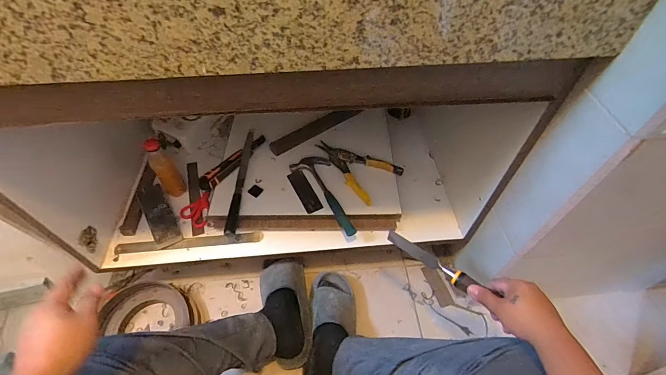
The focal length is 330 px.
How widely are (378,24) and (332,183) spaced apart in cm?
53.4

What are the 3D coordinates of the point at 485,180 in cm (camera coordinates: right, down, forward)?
(38.1, -1.9, 81.8)

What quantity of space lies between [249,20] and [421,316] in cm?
76.8

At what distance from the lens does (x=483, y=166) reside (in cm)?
81.7

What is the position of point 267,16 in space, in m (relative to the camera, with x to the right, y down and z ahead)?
(-0.064, -0.167, 0.320)

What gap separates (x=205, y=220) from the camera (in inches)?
32.86

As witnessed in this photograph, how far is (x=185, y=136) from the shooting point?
3.155ft

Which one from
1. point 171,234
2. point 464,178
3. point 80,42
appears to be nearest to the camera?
point 80,42

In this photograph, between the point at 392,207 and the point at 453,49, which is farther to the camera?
the point at 392,207

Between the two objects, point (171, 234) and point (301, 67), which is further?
point (171, 234)

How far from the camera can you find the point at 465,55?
37.4cm

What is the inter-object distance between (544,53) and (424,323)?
65.9 centimetres

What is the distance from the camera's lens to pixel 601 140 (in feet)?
1.332

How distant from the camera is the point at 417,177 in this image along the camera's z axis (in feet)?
3.007

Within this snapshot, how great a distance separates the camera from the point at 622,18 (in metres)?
0.355

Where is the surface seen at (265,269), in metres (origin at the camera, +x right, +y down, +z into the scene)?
(-0.173, 0.210, 0.841)

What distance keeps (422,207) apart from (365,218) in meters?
0.167

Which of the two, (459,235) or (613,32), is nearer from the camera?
(613,32)

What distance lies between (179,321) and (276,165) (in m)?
0.454

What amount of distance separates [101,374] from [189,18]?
1.533ft

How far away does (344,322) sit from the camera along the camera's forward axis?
0.768 m

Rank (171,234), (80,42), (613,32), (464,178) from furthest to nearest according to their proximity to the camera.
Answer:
1. (464,178)
2. (171,234)
3. (613,32)
4. (80,42)

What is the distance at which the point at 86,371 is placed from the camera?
1.420 ft
